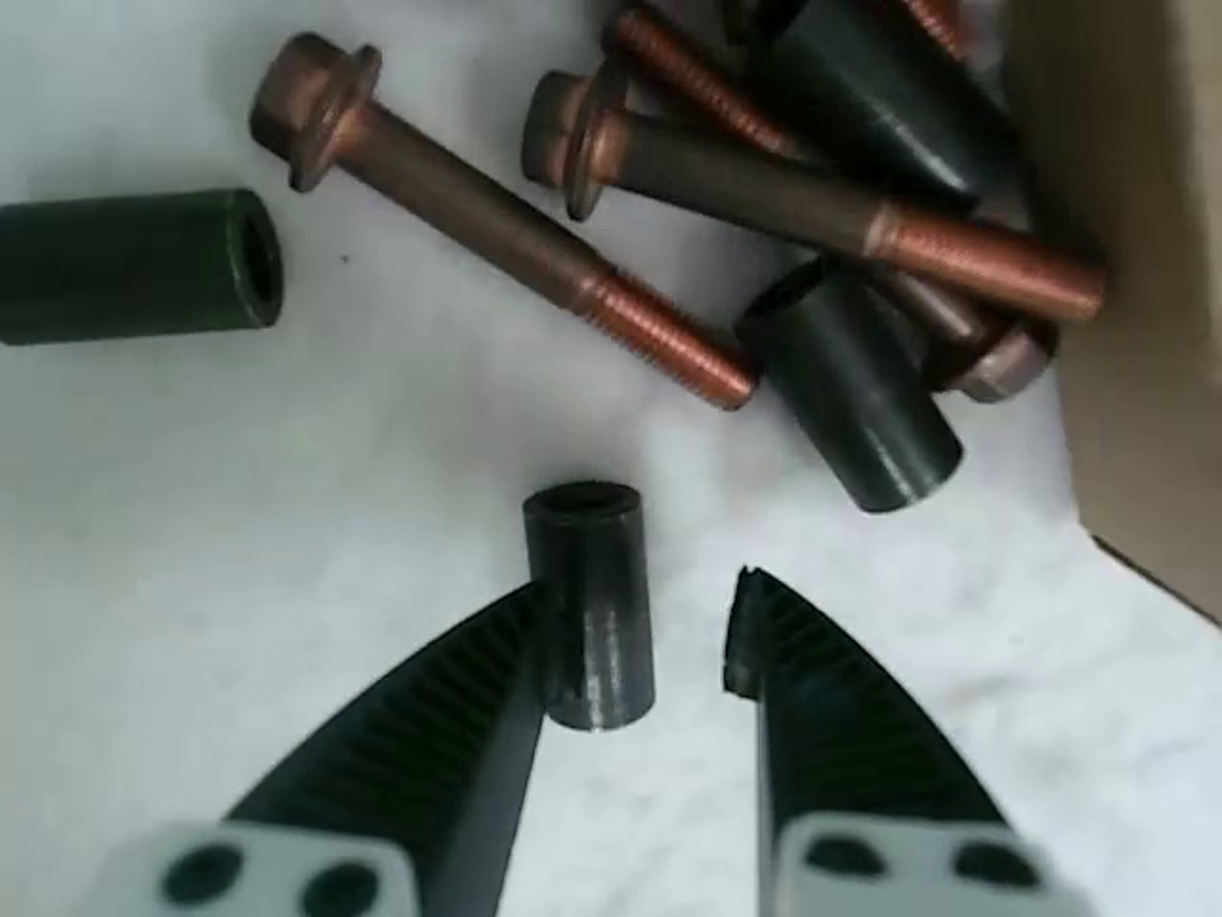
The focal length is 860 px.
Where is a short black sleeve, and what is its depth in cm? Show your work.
Location: (589, 595)
Opposite edges: (581, 482), (599, 730)
Span in pixels = sqrt((599 - 581)**2 + (730 - 482)**2) = 249 px
Physical span ~ 4.1 cm
Distance from the camera = focal length * physical span / span in pixels = 860 * 4.1 / 249 = 14.2 cm
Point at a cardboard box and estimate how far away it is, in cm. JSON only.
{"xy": [1146, 287], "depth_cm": 11.7}
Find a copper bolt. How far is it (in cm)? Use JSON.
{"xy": [499, 237], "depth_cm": 12.2}
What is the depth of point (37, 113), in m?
0.120
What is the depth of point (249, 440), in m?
0.136
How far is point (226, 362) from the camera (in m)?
0.134
